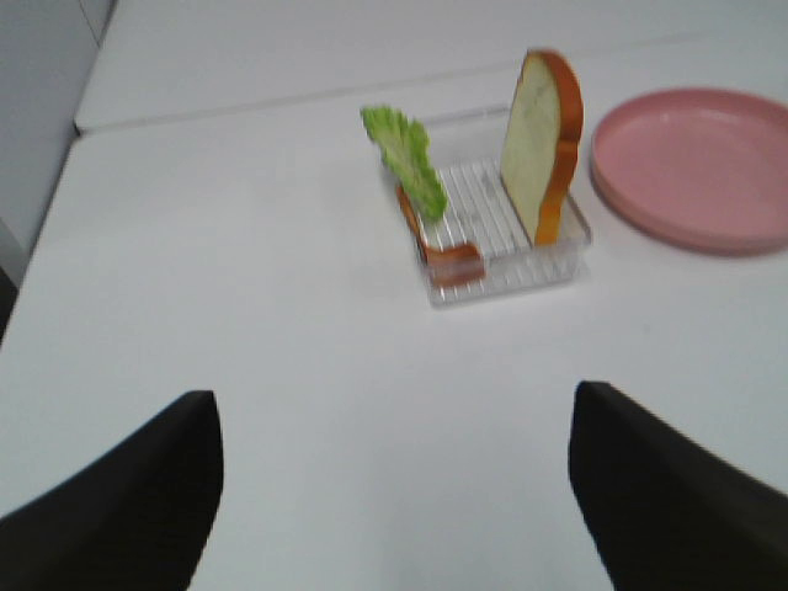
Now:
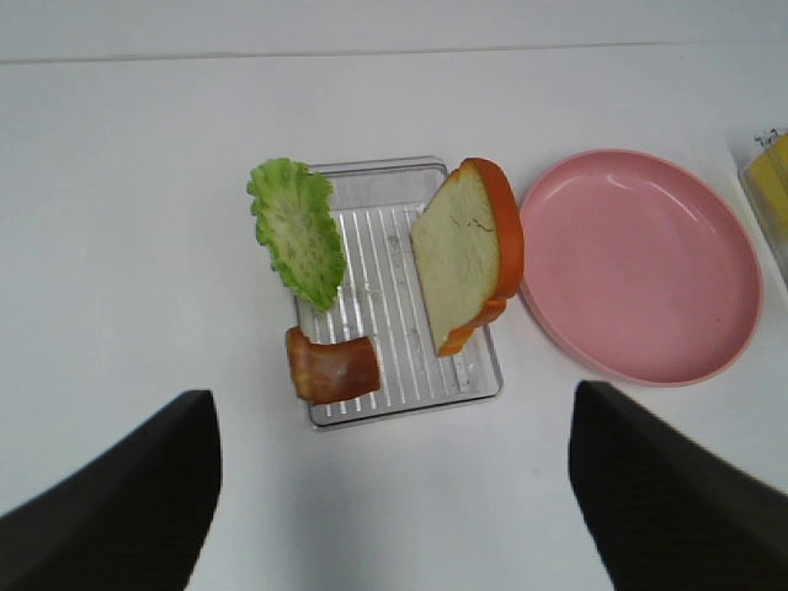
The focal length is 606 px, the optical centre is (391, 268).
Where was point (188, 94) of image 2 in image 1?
[318, 121]
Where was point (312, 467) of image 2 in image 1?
[431, 329]
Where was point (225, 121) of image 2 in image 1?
[345, 131]
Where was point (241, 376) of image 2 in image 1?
[367, 274]
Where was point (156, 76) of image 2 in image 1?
[295, 115]
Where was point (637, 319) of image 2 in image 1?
[727, 207]
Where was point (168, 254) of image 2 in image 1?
[306, 207]
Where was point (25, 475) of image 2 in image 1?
[202, 343]
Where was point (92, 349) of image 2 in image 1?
[252, 265]
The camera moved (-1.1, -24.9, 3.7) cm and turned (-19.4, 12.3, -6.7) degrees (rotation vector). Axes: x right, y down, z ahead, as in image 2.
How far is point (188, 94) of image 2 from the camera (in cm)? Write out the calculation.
In image 1: (318, 121)
Lens distortion: small
With the camera's turn undone = (318, 121) rotated by (19.4, -12.3, 6.7) degrees = (191, -161)
Disparity in y = -161 - 94 = -255 px
Pixels from centre = -161 - 268 = -429 px
Depth = (focal length × move down - pixels from centre × move ahead) / disparity = (606 × (-24.9) - (-429) × 3.7) / (-255) = (-15089.4 - (-1587.3)) / (-255) = -13502.1 / (-255) = 52.9 cm
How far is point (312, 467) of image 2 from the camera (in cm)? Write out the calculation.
In image 1: (431, 329)
Lens distortion: small
With the camera's turn undone = (431, 329) rotated by (19.4, -12.3, 6.7) degrees = (303, 117)
Disparity in y = 117 - 467 = -350 px
Pixels from centre = 117 - 268 = -151 px
Depth = (focal length × move down - pixels from centre × move ahead) / disparity = (606 × (-24.9) - (-151) × 3.7) / (-350) = (-15089.4 - (-558.7)) / (-350) = -14530.7 / (-350) = 41.5 cm
